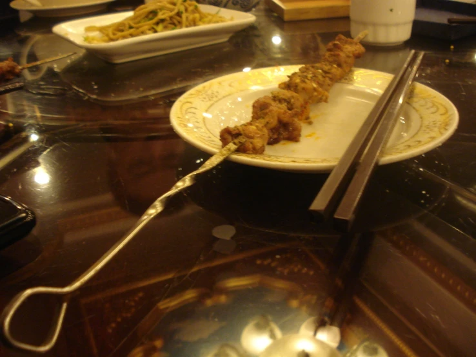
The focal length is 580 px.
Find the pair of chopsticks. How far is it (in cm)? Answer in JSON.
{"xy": [364, 151], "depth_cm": 31.8}
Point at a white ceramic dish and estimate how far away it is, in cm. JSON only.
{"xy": [325, 118], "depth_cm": 41.4}
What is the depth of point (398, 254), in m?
0.295
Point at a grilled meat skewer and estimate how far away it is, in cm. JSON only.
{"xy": [295, 99], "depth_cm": 39.8}
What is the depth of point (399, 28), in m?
0.623
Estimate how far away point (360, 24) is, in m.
0.634
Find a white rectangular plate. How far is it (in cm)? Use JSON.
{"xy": [153, 40], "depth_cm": 57.4}
